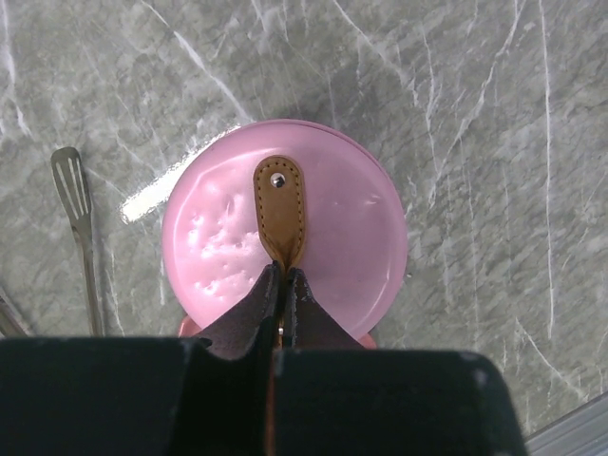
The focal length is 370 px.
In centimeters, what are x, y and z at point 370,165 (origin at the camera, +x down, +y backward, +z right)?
(-2.6, -14.8, 2.7)

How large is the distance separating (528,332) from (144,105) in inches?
16.58

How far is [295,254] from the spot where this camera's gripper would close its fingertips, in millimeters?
9

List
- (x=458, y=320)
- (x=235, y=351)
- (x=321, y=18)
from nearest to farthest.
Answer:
(x=235, y=351) → (x=321, y=18) → (x=458, y=320)

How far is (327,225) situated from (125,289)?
0.254m

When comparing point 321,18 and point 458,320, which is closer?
point 321,18

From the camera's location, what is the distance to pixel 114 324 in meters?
0.341

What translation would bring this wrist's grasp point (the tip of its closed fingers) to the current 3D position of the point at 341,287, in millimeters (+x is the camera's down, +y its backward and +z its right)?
(6, -9, 22)

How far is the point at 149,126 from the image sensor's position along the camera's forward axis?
29.8 centimetres

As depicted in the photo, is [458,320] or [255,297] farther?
[458,320]

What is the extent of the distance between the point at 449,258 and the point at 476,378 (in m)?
0.341

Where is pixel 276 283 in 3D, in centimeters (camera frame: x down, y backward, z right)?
(1.7, -12.1, -0.8)

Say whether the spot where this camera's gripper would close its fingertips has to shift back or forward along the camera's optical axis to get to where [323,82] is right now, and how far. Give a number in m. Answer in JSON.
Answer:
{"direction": "forward", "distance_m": 0.150}

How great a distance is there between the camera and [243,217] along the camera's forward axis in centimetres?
14.7

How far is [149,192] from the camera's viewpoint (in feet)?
1.022

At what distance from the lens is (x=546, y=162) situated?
333 millimetres

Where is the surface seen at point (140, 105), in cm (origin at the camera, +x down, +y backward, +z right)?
(-9.9, -29.3, -12.9)

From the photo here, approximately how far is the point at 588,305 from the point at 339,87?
0.334 meters

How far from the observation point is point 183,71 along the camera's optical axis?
289 millimetres

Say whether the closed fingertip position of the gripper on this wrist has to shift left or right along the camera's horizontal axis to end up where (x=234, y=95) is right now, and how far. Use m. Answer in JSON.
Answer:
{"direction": "left", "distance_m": 0.049}

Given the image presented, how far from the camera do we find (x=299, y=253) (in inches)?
5.86

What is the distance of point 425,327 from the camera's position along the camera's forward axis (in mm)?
368

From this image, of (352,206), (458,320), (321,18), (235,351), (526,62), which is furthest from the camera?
(458,320)

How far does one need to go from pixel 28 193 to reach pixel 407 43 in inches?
13.08

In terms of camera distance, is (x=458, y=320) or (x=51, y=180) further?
(x=458, y=320)

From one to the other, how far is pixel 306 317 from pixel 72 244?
301 millimetres

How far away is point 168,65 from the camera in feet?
0.941
